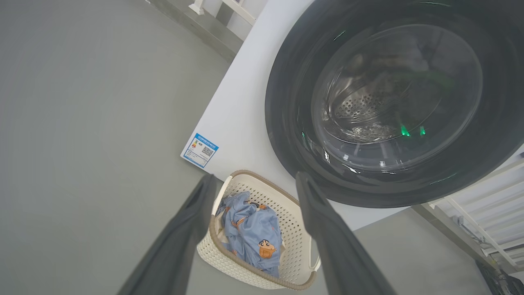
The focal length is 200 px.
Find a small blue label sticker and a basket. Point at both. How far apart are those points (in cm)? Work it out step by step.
Small blue label sticker: pixel (201, 150), depth ≈ 53.4 cm
Basket: pixel (297, 271), depth ≈ 48.6 cm
Gap across the image ≈ 38.1 cm
Depth gap = 53.4 - 48.6 = 4.8 cm
Straight-line distance = √(gap across the image² + depth gap²) = √(38.1² + 4.8²) = 38.4 cm
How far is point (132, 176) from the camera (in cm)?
47.9
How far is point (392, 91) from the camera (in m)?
0.419
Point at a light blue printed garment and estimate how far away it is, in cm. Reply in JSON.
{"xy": [254, 234], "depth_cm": 47.5}
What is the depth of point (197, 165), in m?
0.570
